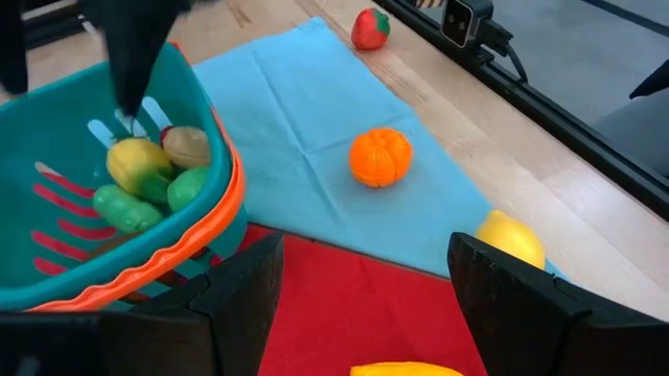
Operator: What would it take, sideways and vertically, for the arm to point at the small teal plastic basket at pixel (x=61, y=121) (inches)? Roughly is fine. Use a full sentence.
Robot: The in-plane displacement between the gripper axis and the small teal plastic basket amounts to 10 inches left and 0 inches up.
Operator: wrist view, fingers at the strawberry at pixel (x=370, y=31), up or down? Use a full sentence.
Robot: To point straight at the strawberry at pixel (x=370, y=31), the robot's hand shifts in its camera picture up.
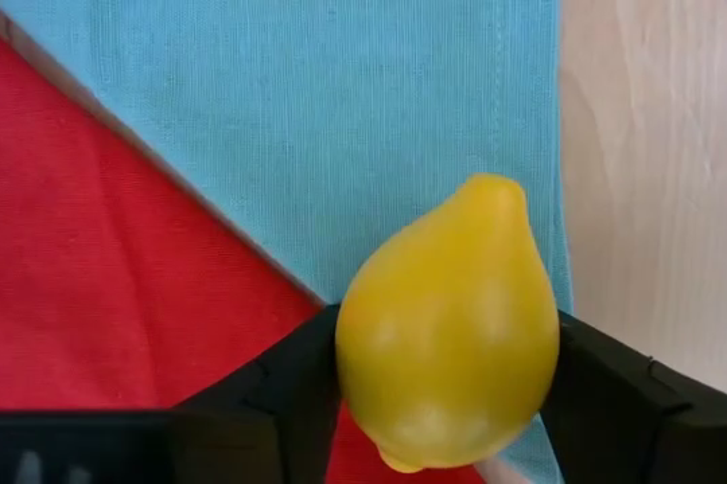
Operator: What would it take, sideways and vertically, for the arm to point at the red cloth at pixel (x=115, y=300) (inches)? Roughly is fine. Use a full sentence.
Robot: The in-plane displacement between the gripper axis and the red cloth at pixel (x=115, y=300) amounts to 3 inches left and 0 inches up.
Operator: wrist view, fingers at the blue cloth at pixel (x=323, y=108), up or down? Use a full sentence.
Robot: To point straight at the blue cloth at pixel (x=323, y=108), the robot's hand shifts in its camera picture up.
